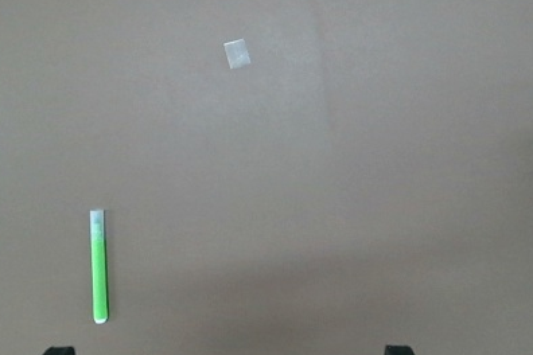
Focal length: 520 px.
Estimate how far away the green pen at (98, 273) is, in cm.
58.4
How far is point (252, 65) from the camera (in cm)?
57.9
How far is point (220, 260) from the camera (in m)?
0.58
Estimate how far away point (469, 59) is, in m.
0.57
